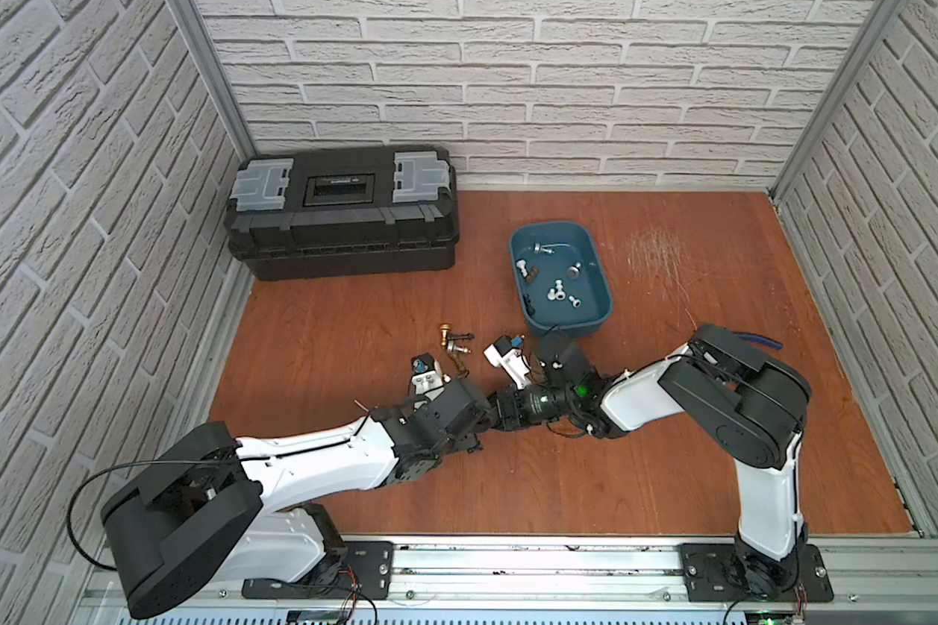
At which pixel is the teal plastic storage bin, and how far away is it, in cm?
(565, 286), 105.7 cm
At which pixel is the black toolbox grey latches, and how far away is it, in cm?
(304, 212), 94.8 cm
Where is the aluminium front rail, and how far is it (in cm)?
(474, 576), 76.7 cm
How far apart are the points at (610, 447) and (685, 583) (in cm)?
20.3
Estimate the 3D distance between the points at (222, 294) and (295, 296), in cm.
17.8
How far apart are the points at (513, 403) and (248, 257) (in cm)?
54.4
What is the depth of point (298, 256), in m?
0.979
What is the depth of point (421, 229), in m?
0.956
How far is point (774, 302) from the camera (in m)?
1.044
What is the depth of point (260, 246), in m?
0.969
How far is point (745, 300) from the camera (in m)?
1.050
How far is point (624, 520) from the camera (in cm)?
80.6
